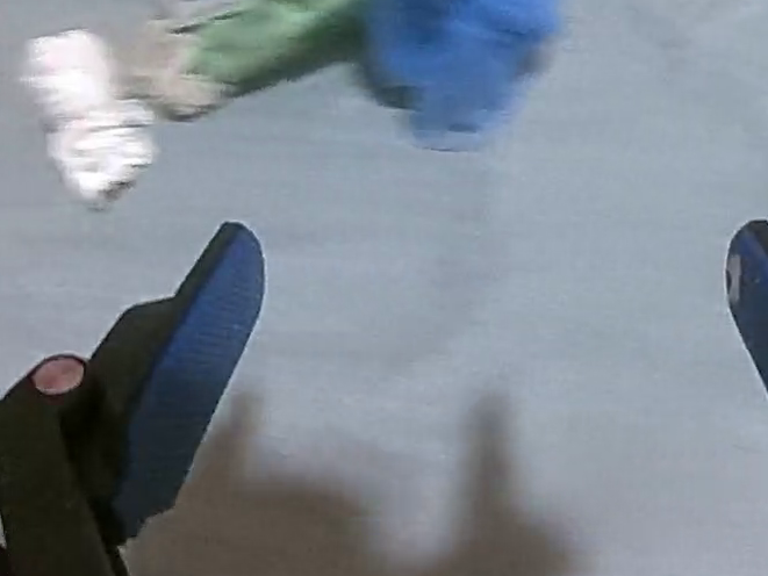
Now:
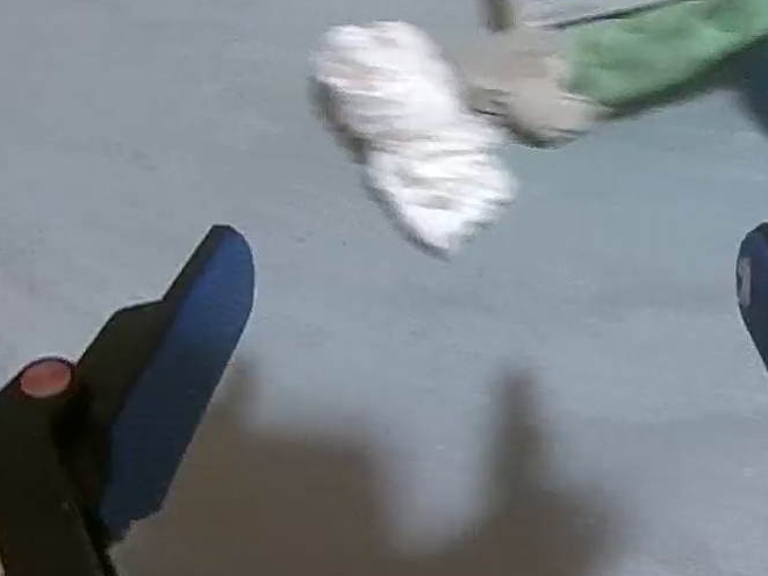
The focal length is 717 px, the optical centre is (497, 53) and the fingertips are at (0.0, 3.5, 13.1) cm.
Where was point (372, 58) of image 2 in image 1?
[50, 59]
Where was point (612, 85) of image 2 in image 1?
[222, 65]
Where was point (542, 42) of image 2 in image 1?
[171, 35]
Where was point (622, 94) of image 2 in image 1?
[231, 72]
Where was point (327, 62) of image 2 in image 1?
[23, 65]
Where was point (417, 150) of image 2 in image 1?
[76, 128]
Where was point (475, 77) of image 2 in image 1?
[133, 68]
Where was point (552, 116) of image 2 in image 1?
[182, 95]
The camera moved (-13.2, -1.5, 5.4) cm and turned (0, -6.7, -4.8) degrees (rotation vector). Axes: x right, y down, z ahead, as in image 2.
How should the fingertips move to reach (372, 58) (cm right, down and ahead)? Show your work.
Match in image 1: (50, 59)
Lens distortion: too large to triangulate
Estimated depth ≈ 26.2 cm
Right of the camera = (x - centre x) × depth / focal length = (372 - 497) × 26.2 / 717 = -4.6 cm
Down from the camera = (y - centre y) × depth / focal length = (58 - 53) × 26.2 / 717 = 0.2 cm
Offset = (right, down, depth) - fingertips = (-4.6, 0.2, 26.2) - (0.0, 3.5, 13.1) = (-4.6, -3.3, 13.1) cm
Between the fingers? no
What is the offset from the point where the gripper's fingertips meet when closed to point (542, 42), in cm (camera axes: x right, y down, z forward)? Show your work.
Match in image 1: (171, 35)
Lens distortion: too large to triangulate
Estimated depth ≈ 28.7 cm
Right of the camera = (x - centre x) × depth / focal length = (542 - 497) × 28.7 / 717 = 1.8 cm
Down from the camera = (y - centre y) × depth / focal length = (42 - 53) × 28.7 / 717 = -0.4 cm
Offset = (right, down, depth) - fingertips = (1.8, -0.4, 28.7) - (0.0, 3.5, 13.1) = (1.8, -3.9, 15.6) cm
Between the fingers? no
